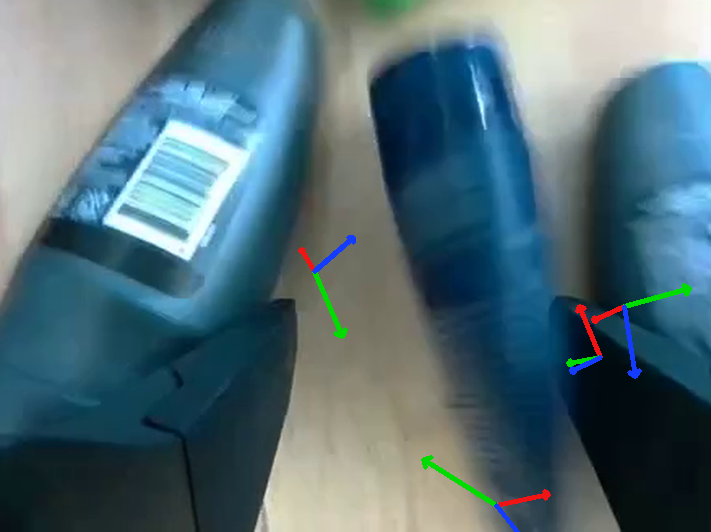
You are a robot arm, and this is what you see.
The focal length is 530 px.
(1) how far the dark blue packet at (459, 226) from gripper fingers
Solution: 2.8 cm.
